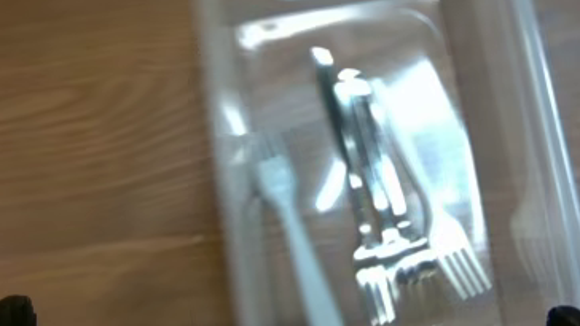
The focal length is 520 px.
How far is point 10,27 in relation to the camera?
40.5cm

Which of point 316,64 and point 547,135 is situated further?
point 316,64

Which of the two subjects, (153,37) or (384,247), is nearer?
(384,247)

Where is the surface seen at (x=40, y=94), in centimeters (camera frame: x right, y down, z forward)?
(-19.3, -5.3, 40.0)

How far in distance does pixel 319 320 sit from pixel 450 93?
193 millimetres

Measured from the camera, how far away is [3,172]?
0.40 metres

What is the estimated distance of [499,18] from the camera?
0.32 m

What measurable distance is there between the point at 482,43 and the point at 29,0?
35.7 centimetres

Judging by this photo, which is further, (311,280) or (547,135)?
(311,280)

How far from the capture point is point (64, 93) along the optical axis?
15.71 inches

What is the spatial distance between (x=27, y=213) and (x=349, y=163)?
24.5 cm

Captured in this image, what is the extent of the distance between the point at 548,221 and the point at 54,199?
34.0 cm

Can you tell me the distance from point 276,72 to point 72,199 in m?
0.18

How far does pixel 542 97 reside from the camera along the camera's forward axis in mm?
290

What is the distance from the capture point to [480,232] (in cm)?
38.0

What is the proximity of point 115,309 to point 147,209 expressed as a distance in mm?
76

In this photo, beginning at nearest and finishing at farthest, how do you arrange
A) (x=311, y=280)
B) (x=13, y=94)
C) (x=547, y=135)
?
(x=547, y=135) → (x=311, y=280) → (x=13, y=94)

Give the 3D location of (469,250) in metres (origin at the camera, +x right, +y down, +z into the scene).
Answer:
(0.129, 0.063, 0.375)

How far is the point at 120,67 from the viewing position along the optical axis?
40.0 centimetres

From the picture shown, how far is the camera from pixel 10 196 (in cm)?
39.4

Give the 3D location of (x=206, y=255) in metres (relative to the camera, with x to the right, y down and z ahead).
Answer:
(-0.062, 0.068, 0.386)

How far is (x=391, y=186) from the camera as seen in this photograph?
0.38 m

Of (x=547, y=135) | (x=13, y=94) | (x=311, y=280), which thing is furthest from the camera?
(x=13, y=94)
